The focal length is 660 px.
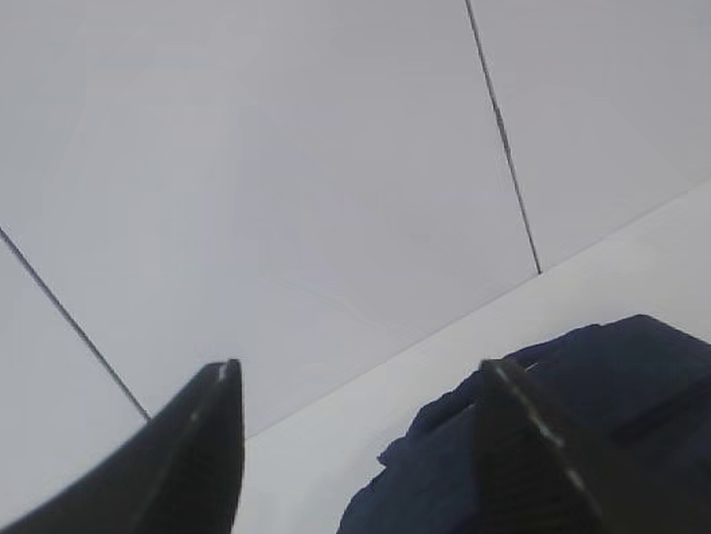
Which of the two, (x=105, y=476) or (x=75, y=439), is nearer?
(x=105, y=476)

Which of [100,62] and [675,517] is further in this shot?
[100,62]

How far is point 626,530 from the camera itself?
0.240ft

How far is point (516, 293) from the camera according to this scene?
23.21 inches

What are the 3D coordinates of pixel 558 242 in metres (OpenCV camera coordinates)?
(0.177, -0.021, 0.579)

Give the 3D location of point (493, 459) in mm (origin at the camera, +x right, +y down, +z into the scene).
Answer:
(22, 31, 109)

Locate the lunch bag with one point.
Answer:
(653, 389)

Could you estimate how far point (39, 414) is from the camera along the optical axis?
514mm

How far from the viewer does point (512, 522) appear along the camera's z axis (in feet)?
0.33

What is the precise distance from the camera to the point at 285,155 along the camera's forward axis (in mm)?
466

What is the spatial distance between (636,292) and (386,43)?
0.28 metres

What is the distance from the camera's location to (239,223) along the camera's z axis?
0.48 metres

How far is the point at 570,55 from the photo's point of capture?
0.49 meters

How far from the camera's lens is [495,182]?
0.53m

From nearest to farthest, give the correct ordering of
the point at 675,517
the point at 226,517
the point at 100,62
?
1. the point at 675,517
2. the point at 226,517
3. the point at 100,62

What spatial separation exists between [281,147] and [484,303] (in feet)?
0.80

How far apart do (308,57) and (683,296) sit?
13.26 inches

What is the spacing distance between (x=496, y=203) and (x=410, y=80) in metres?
0.14
